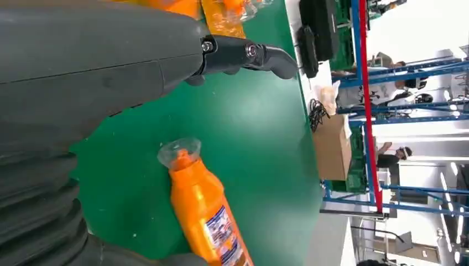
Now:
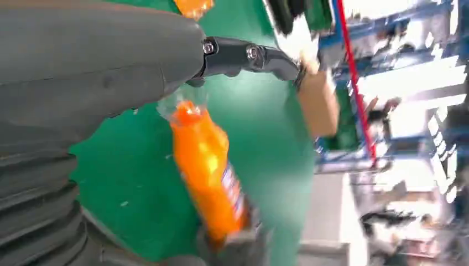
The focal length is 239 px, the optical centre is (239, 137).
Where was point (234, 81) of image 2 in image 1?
[255, 116]
